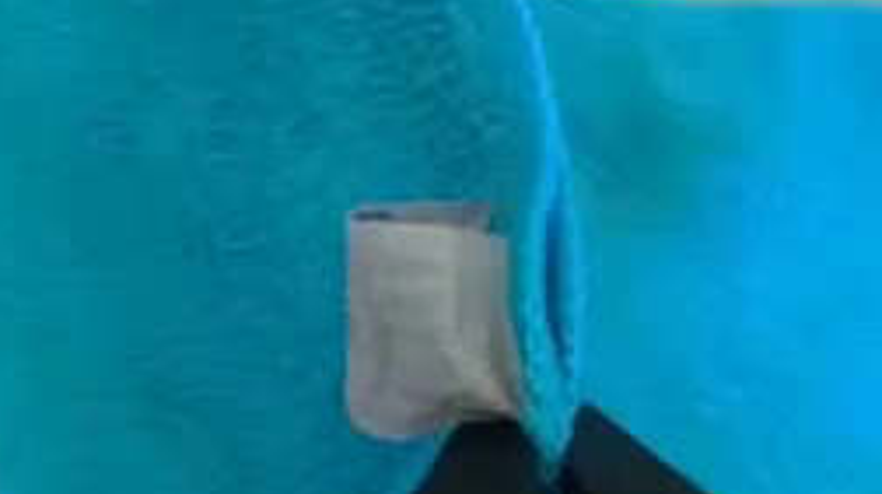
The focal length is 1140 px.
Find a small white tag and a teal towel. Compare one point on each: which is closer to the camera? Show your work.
Small white tag: pixel (432, 373), depth ≈ 10.4 cm
Teal towel: pixel (239, 50), depth ≈ 14.4 cm
Depths: 10.4 < 14.4
Answer: small white tag
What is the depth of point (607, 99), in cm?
21.5
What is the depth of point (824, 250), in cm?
22.4
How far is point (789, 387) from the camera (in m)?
0.21
